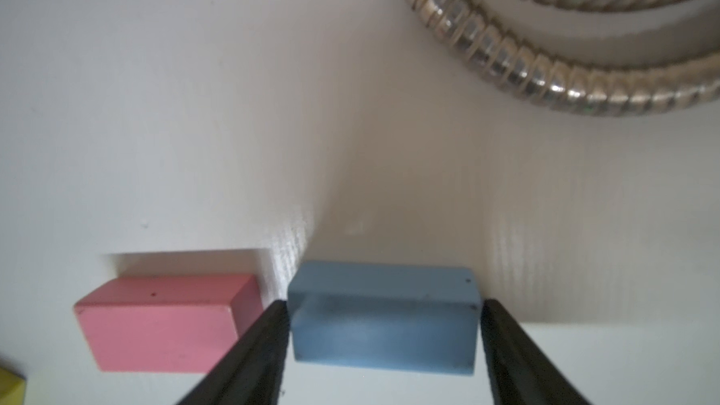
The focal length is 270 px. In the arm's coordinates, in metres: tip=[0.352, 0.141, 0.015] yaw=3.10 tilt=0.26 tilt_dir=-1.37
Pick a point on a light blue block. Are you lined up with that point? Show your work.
Light blue block: pixel (384, 329)
Going straight down, the gripper lands at: (379, 321)
Offset right in the image ≈ 0.002 m
Offset up in the image ≈ 0.005 m, ignoring height (the point only appears below the landing spot because of the viewpoint)
Image right, in the arm's axes = (cos(yaw), sin(yaw)) = (cos(3.10), sin(3.10)) = (-0.999, 0.042)
Image up, in the arm's axes = (-sin(yaw), cos(yaw)) = (-0.042, -0.999)
Move = offset right × image right + offset up × image up = 0.002 × (-0.999, 0.042) + 0.005 × (-0.042, -0.999) = (-0.002, -0.005) m
Target = tip + move = (0.352, 0.141) + (-0.002, -0.005) = (0.350, 0.136) m
Distance to move = √((-0.002)² + (-0.005)²) = 0.005 m
Lined up (within 0.02 m)? 0.005 < 0.02, so yes
